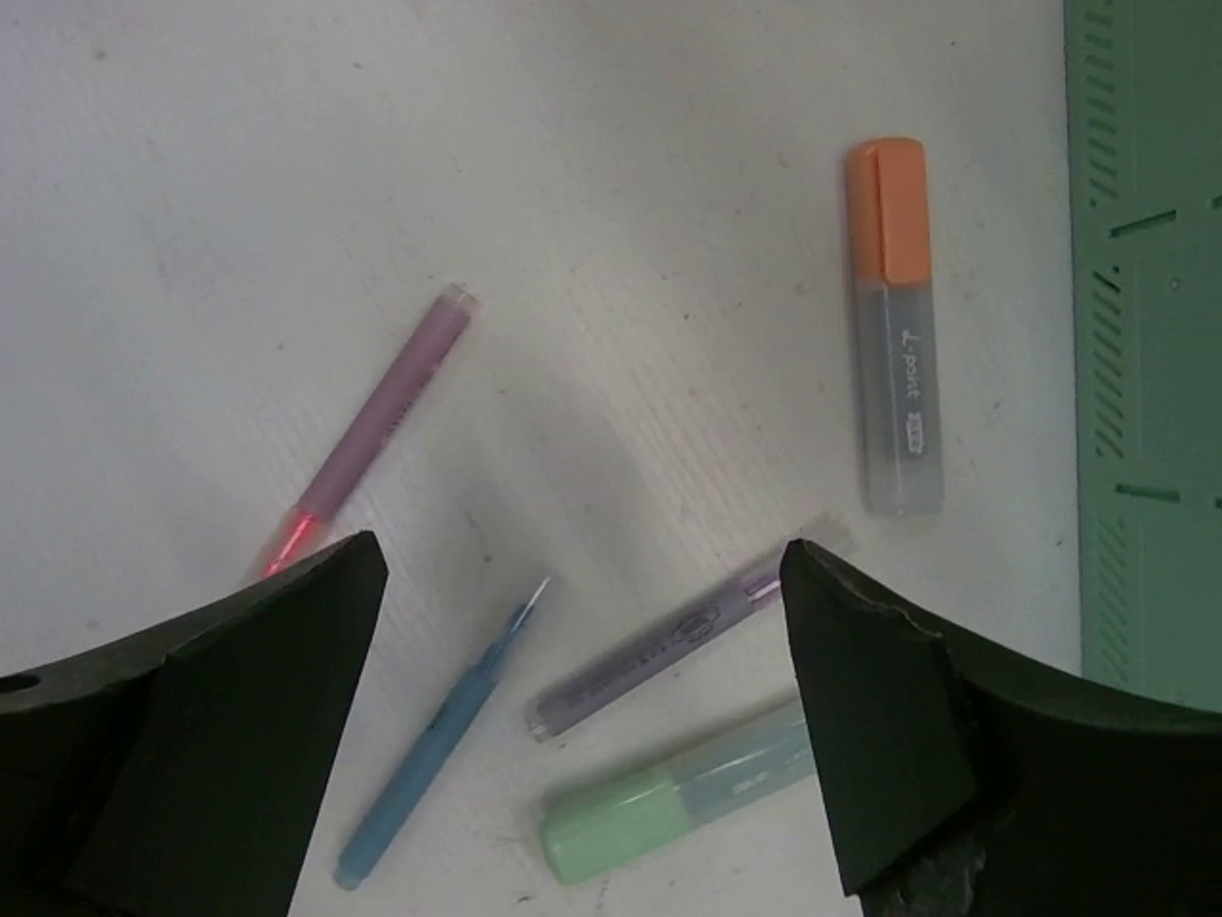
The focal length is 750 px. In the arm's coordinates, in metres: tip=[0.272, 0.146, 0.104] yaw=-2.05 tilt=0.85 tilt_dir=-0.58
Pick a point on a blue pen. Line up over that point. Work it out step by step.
Blue pen: at (440, 740)
Going straight down, the gripper lands at: (560, 509)
Offset right in the picture ≈ -0.038 m
Offset up in the picture ≈ -0.073 m
Picture right, in the arm's axes = (cos(yaw), sin(yaw)) = (cos(-2.05), sin(-2.05)) = (-0.461, -0.887)
Picture up, in the arm's axes = (-sin(yaw), cos(yaw)) = (0.887, -0.461)
Move = offset right · picture right + offset up · picture up = -0.038 · (-0.461, -0.887) + (-0.073) · (0.887, -0.461) = (-0.047, 0.067) m
New position = tip + move = (0.272, 0.146) + (-0.047, 0.067) = (0.225, 0.213) m
Distance to move = √((-0.047)² + 0.067²) = 0.082 m
Lined up already (within 0.02 m)? 0.082 ≥ 0.02, so no
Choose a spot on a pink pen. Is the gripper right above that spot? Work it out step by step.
Pink pen: at (447, 319)
Going straight down, the gripper lands at: (560, 509)
Offset right in the picture ≈ -0.034 m
Offset up in the picture ≈ 0.058 m
Picture right, in the arm's axes = (cos(yaw), sin(yaw)) = (cos(-2.05), sin(-2.05)) = (-0.461, -0.887)
Picture up, in the arm's axes = (-sin(yaw), cos(yaw)) = (0.887, -0.461)
Move = offset right · picture right + offset up · picture up = -0.034 · (-0.461, -0.887) + 0.058 · (0.887, -0.461) = (0.067, 0.003) m
New position = tip + move = (0.272, 0.146) + (0.067, 0.003) = (0.339, 0.149) m
Distance to move = √(0.067² + 0.003²) = 0.067 m
Lined up (within 0.02 m)? 0.067 ≥ 0.02, so no
